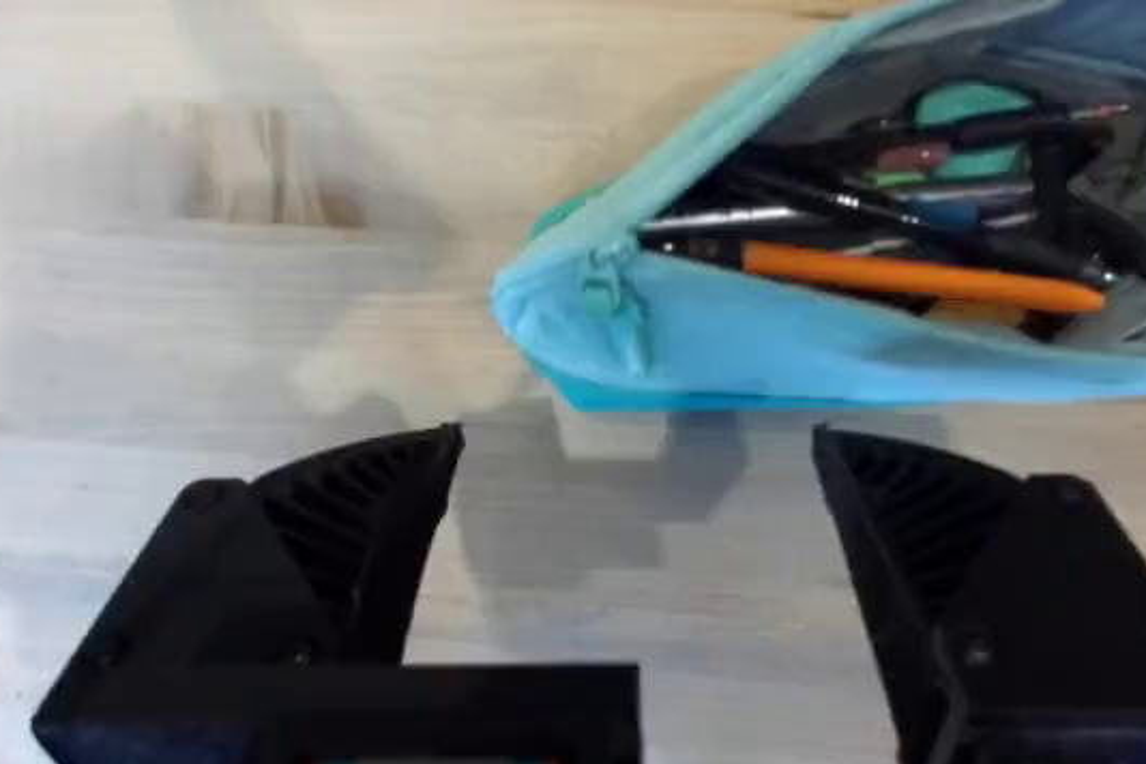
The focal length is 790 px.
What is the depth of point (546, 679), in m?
0.122
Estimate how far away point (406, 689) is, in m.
0.121
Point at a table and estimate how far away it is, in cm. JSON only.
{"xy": [194, 258], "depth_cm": 31.4}
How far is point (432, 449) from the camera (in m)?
0.201
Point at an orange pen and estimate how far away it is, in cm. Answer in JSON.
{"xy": [921, 275], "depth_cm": 25.0}
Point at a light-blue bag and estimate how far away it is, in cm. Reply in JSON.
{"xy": [878, 322], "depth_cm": 20.5}
